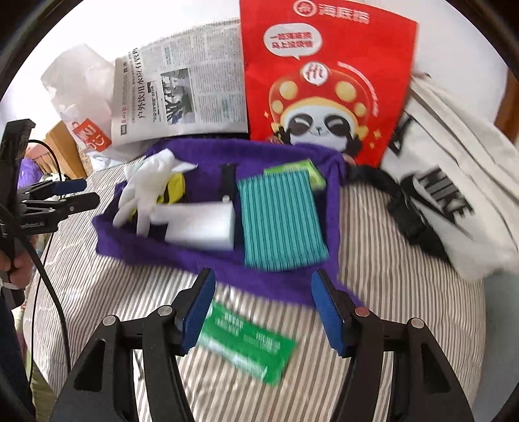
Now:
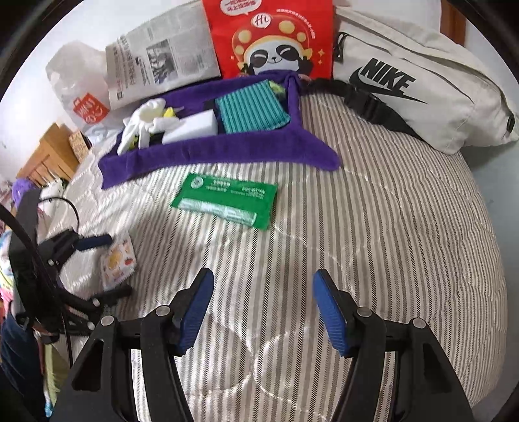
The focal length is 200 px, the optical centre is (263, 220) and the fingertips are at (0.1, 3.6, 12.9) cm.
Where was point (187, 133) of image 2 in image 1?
[195, 239]
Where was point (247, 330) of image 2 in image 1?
out of view
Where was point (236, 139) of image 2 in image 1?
[256, 273]
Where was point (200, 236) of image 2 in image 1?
[207, 373]
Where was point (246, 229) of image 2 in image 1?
[254, 379]
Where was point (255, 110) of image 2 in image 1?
[286, 226]
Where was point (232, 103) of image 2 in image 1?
[257, 197]
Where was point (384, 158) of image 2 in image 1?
[410, 298]
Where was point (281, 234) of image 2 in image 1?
[288, 389]
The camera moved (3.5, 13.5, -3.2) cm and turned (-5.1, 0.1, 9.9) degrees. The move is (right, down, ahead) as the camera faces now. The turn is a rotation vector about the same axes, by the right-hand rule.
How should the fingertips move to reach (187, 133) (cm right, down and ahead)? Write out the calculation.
Match in image 1: (195, 239)
Lens distortion: too large to triangulate
Depth by eye: about 24.8 cm
Right of the camera: about -10.7 cm
Down from the camera: about -12.2 cm
From the fingertips = (right, down, depth) - fingertips = (-10.7, -12.2, 24.8) - (0.1, 3.6, 12.9) = (-10.8, -15.8, 11.9) cm
If I closed now, would that point be between the fingertips? no
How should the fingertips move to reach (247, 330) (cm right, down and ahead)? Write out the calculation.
Match in image 1: out of view, so can't triangulate
Depth by eye: about 15.0 cm
Right of the camera: about -1.3 cm
Down from the camera: about 9.2 cm
From the fingertips = (right, down, depth) - fingertips = (-1.3, 9.2, 15.0) - (0.1, 3.6, 12.9) = (-1.4, 5.6, 2.1) cm
If I closed now, would that point be between the fingertips? no
